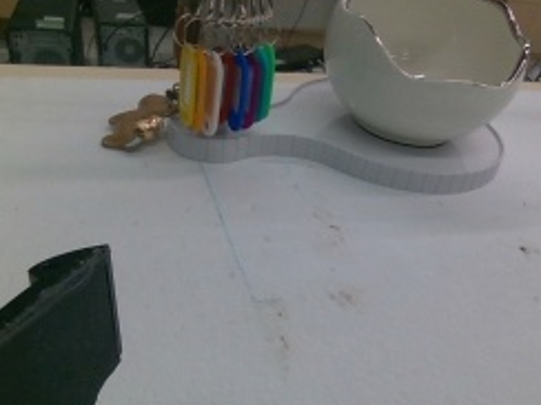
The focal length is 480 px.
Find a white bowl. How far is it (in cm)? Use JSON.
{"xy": [429, 47], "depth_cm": 37.3}
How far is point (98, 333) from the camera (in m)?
0.084
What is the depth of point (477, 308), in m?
0.233
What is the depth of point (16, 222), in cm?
23.0
